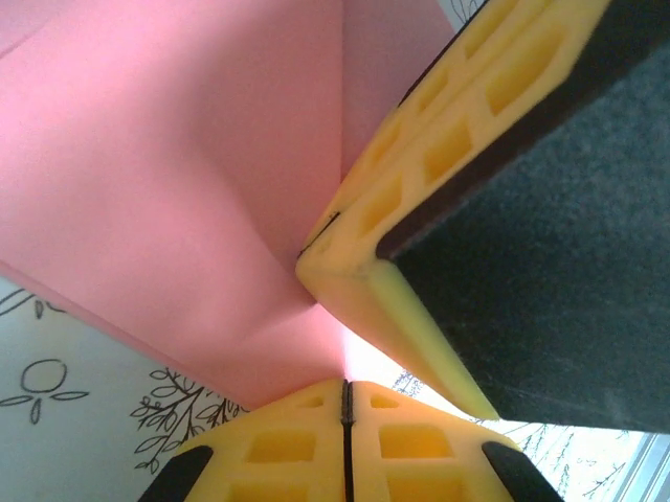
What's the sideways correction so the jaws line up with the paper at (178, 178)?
2.9 cm to the left
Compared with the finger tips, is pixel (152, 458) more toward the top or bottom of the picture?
bottom
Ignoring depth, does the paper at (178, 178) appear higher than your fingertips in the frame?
yes
